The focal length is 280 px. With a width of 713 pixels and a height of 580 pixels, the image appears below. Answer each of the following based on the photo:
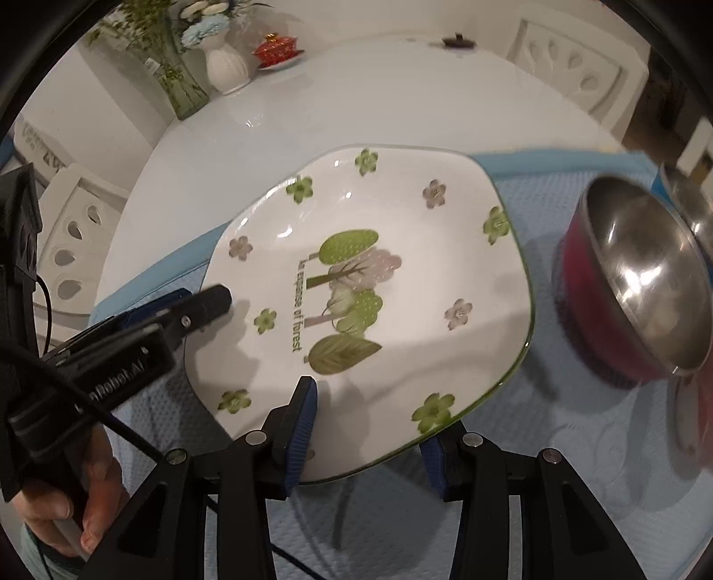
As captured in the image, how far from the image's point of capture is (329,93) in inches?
11.47

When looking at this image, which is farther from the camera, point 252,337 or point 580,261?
point 252,337

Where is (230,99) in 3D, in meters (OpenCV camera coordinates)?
(-0.265, -0.448, 0.386)

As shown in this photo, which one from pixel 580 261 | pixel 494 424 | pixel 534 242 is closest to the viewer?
pixel 580 261

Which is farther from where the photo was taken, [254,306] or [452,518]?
[254,306]

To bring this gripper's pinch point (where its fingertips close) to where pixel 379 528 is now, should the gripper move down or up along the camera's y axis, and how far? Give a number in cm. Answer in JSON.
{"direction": "down", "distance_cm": 7.3}

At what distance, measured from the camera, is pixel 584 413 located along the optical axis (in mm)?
108

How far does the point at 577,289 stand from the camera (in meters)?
0.10

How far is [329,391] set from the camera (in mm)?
129

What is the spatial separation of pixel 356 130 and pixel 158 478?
30.5 cm

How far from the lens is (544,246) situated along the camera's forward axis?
0.14 meters

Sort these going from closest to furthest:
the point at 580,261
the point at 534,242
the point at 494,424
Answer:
the point at 580,261
the point at 494,424
the point at 534,242

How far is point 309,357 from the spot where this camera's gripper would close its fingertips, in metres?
0.03

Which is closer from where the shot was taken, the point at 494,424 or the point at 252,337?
the point at 494,424

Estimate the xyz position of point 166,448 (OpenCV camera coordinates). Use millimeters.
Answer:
(-139, 96, 146)

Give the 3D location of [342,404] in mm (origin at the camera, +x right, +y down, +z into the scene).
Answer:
(-7, 40, 122)

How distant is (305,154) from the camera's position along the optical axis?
0.23 meters

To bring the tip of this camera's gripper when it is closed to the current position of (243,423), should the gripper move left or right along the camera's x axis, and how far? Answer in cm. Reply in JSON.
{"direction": "left", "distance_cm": 6.4}

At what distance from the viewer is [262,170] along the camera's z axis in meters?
0.24

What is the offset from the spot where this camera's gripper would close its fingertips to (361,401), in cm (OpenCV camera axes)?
(0.0, 0.1, -1.2)

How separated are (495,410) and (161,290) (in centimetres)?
26.1

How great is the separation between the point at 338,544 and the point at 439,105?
40.1 centimetres

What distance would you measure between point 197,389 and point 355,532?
0.417 ft

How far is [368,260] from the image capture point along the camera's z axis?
15.2 cm

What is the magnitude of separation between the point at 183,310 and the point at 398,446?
0.12 m

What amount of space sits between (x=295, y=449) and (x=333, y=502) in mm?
70

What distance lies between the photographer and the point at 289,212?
0.17 meters
